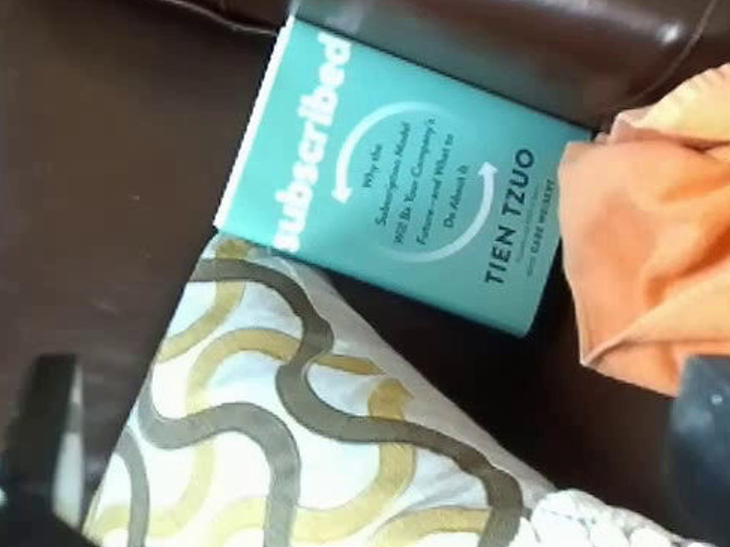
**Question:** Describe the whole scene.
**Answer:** A teal book titled "Subscribed" by Tien Tzuo lies on a dark brown, leather-like surface. Below it is a white fabric item with wavy bands, and an orange cloth is on the right. A bumpy white object is partly visible at the bottom, and dark gripper parts show at the left and right edges.

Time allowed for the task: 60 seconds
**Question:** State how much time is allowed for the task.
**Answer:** The time allowed for the task is 60 seconds.

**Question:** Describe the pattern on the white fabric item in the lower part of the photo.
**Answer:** Wavy grey-brown and mustard-yellow bands

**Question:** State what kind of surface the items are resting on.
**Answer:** They are resting on a dark brown, leather-like surface that looks like a sofa or chair.

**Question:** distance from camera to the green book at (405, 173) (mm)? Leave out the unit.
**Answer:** 806

